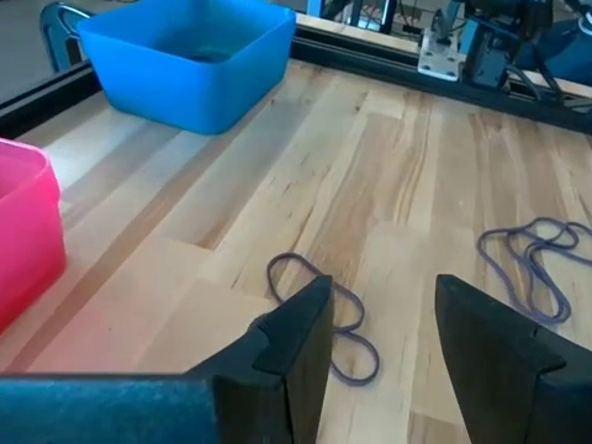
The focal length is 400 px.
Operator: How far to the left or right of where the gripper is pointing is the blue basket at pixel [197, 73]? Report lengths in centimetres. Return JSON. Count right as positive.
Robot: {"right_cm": -13}
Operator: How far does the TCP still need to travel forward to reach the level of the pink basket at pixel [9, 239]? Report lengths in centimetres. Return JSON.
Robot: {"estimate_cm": 7}
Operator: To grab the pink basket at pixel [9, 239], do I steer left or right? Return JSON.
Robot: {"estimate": "left"}
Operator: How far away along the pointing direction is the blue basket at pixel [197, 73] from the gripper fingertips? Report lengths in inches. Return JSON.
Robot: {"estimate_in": 9}
